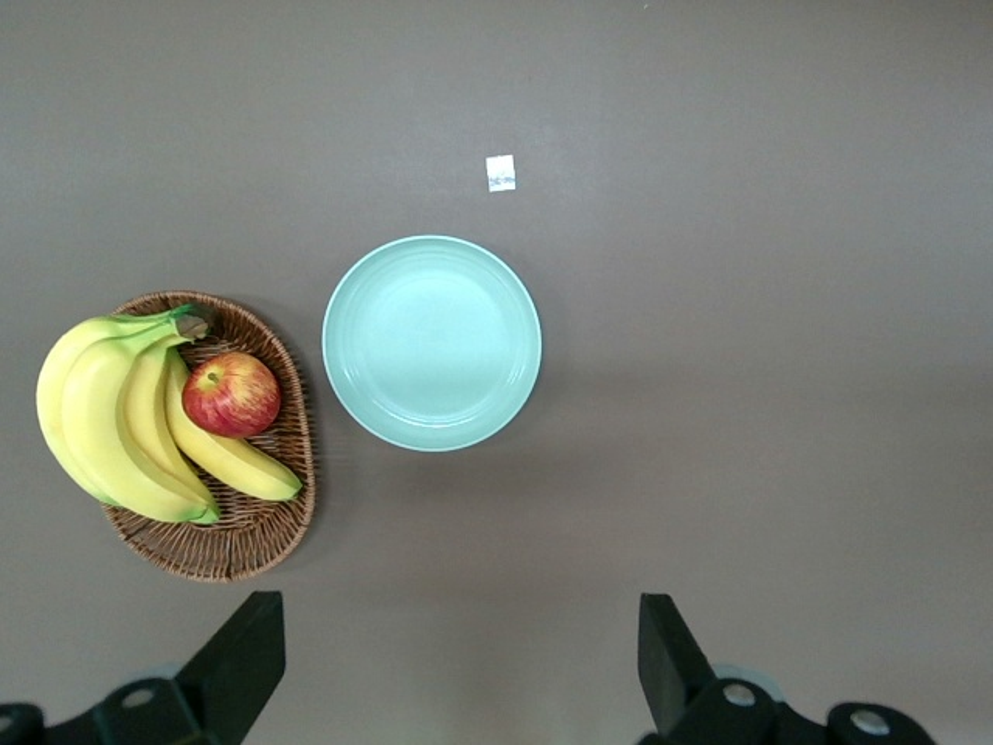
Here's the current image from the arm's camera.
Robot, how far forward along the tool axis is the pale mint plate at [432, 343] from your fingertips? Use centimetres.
40.7
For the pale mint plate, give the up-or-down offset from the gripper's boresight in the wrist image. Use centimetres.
up 6.0
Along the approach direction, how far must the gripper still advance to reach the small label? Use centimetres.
39.5
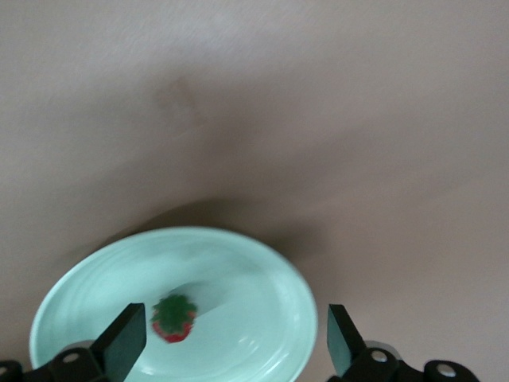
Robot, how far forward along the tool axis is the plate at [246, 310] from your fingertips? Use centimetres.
8.0
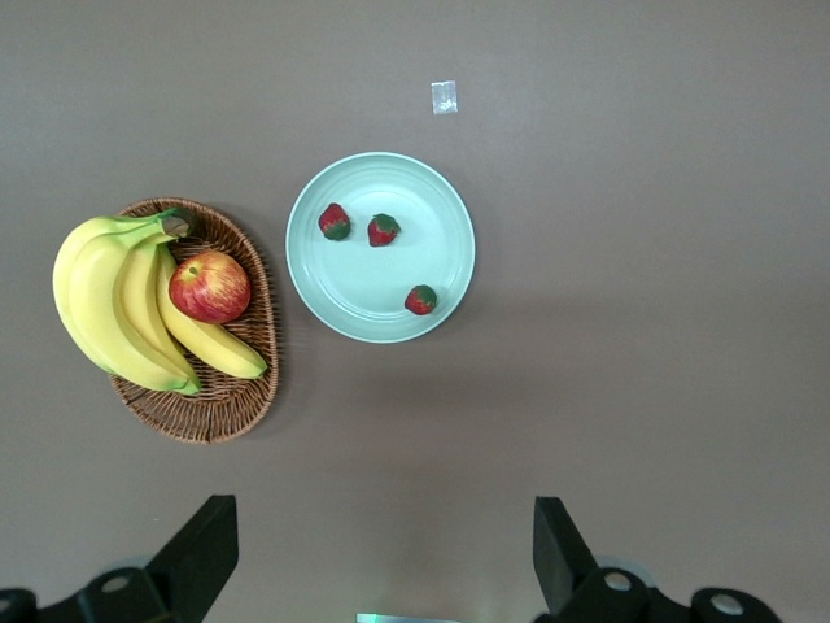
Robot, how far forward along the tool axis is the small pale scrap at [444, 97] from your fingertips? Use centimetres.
36.4
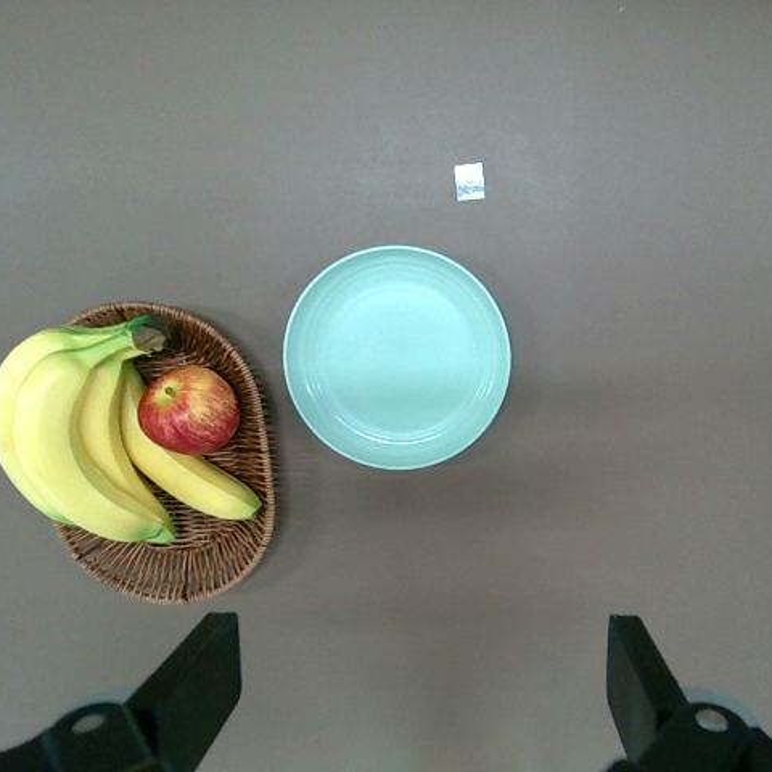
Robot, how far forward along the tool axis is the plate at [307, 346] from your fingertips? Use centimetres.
39.8
